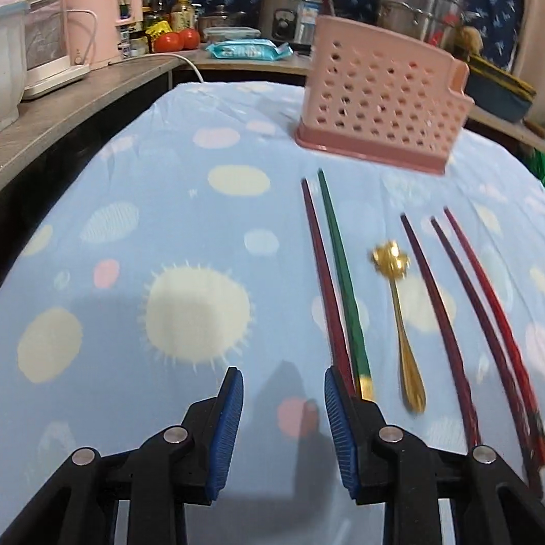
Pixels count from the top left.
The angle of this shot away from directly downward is 42 deg.
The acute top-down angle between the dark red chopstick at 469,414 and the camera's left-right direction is 73 deg.
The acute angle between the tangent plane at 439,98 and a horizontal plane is 88 deg.
